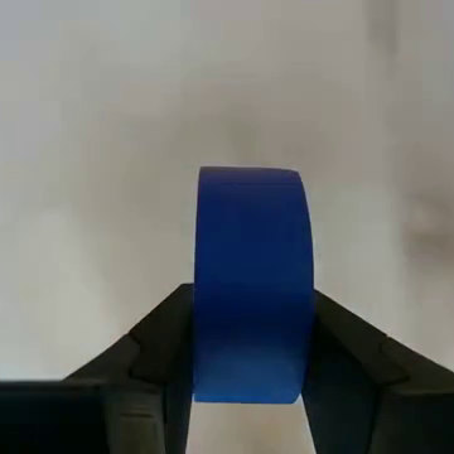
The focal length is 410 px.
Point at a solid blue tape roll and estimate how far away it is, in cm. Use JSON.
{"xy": [252, 308], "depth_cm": 8.5}
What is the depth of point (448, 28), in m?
0.14
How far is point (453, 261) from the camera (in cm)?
17.3
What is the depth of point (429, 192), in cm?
16.3
